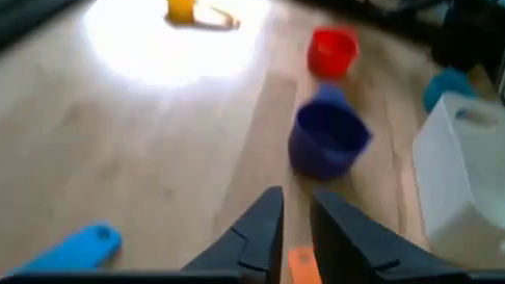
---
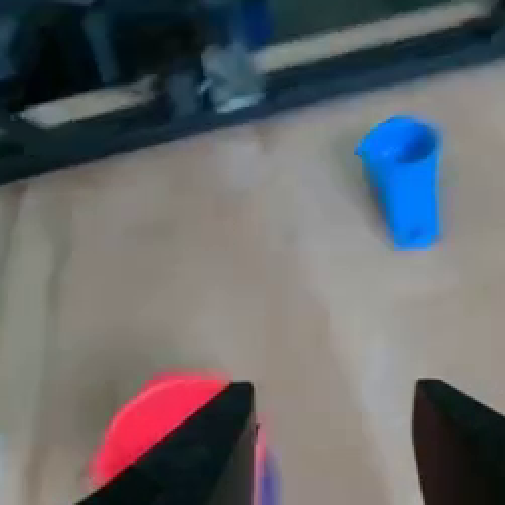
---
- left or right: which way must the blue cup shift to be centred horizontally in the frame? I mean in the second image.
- Left
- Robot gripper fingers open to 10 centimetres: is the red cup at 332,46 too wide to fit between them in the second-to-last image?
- No
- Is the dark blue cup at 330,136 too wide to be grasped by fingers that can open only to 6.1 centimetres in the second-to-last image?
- Yes
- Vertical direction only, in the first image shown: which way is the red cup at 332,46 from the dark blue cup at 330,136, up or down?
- Up
